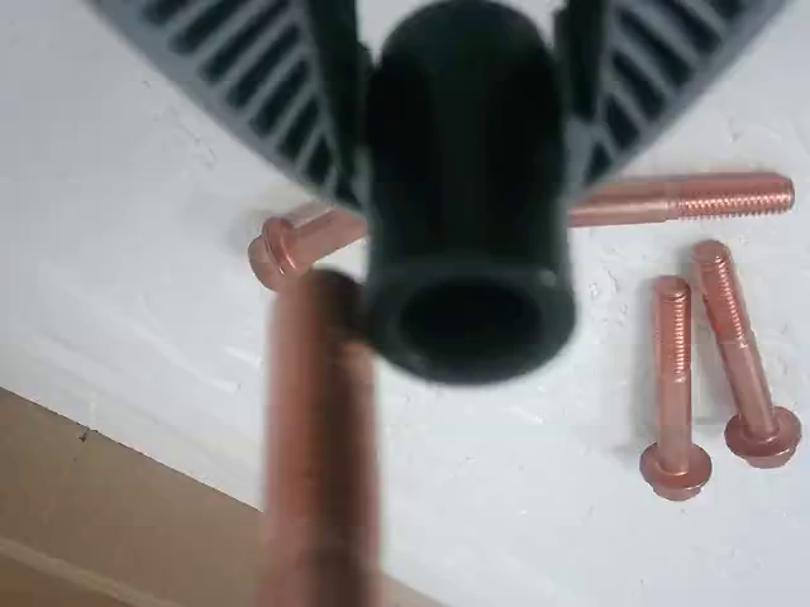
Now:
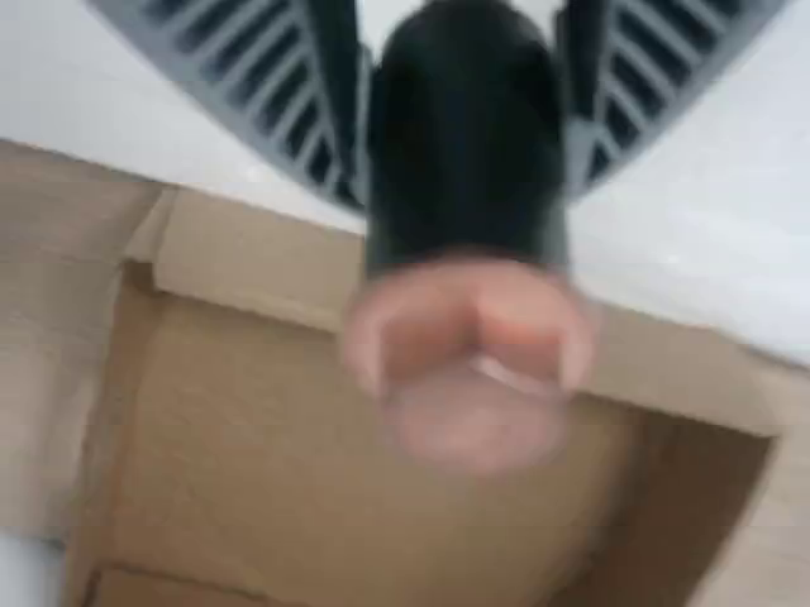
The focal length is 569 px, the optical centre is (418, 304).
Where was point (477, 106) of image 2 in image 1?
moved
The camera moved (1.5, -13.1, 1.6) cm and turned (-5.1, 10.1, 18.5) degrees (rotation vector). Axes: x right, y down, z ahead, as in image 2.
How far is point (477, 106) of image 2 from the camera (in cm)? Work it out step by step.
In image 1: it moved, so can't triangulate
Depth ≈ 10.7 cm
